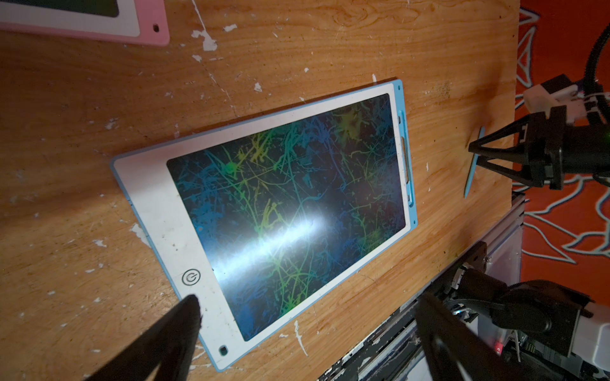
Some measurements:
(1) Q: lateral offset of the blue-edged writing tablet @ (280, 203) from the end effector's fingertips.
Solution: Left by 25mm
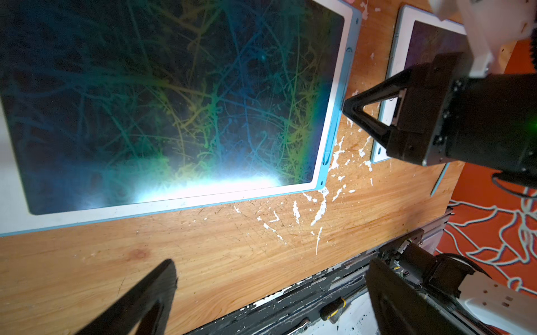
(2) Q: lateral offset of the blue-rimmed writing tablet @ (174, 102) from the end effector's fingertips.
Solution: Left by 70mm
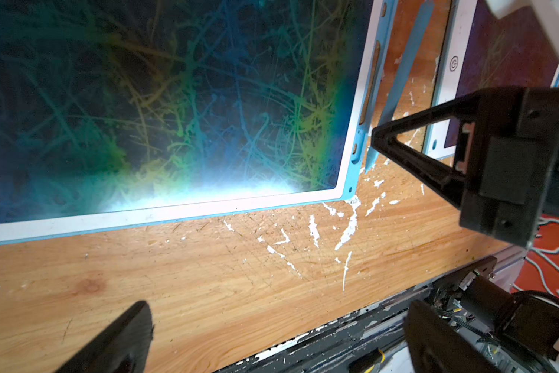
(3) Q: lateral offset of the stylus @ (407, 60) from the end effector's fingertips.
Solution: Right by 110mm
